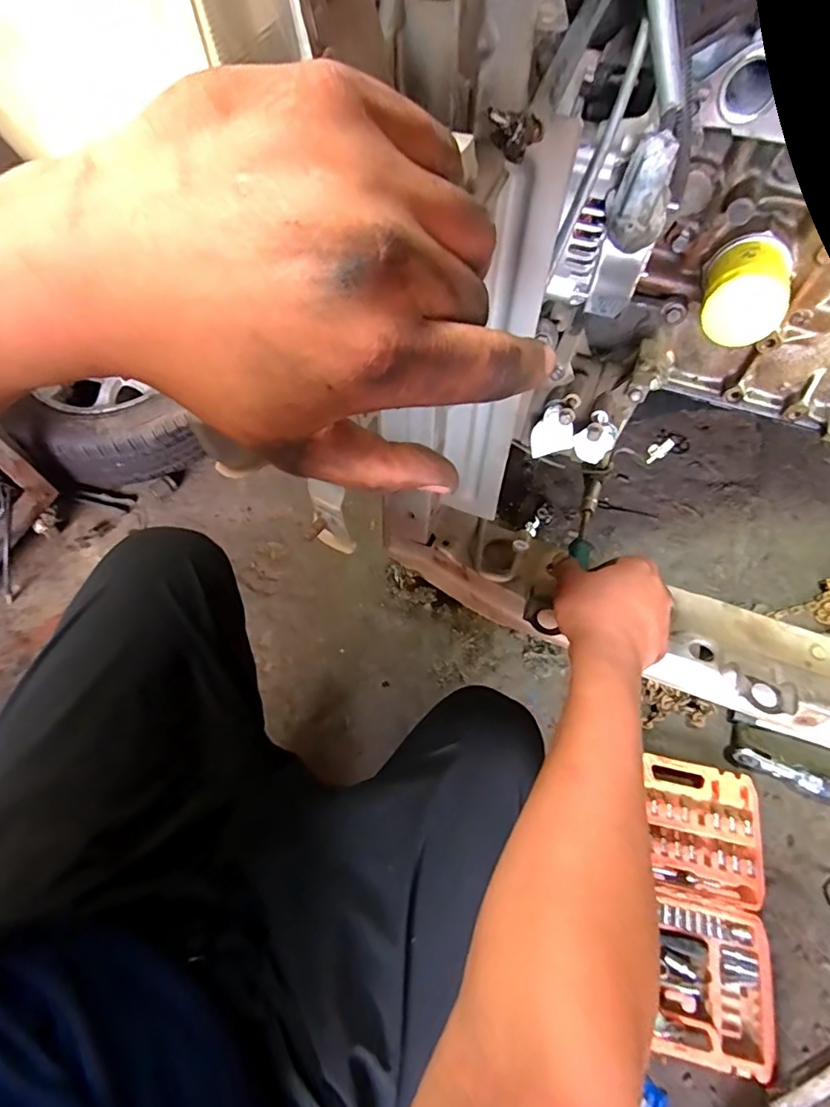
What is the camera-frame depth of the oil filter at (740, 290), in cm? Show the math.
Edge pixels: (745, 236), (745, 348)
Real span across the line of sight ≈ 10.1 cm
Span in pixels = 348 - 236 = 112 px
Focal length ≈ 510 px
Distance from the camera = focal length * real span / span in pixels = 510 * 10.1 / 112 = 46.0 cm
